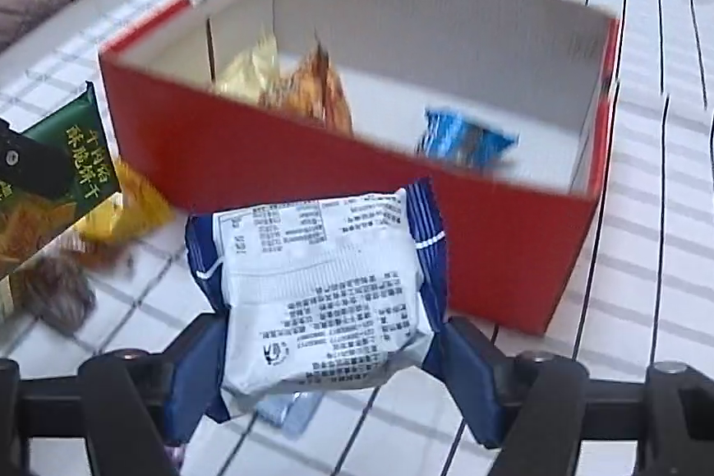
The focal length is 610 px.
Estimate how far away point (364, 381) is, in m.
0.141
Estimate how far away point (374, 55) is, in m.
0.496
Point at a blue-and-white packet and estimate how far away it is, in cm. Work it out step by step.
Location: (332, 294)
Edge pixels: (227, 312), (446, 267)
Span in the image = √((446 − 227)² + (312 − 267)²) = 224 px
True span ≈ 5.5 cm
Distance from the camera = focal length × true span ÷ span in the image = 610 × 5.5 ÷ 224 = 15.0 cm
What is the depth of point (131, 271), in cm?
35.0
